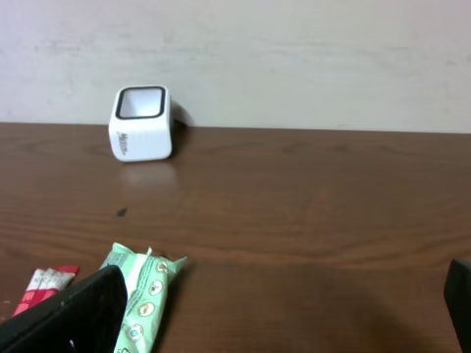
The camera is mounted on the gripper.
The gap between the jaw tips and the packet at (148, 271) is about 21.5 cm.
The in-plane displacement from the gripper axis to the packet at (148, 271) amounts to 11.3 cm to the left and 11.7 cm down.
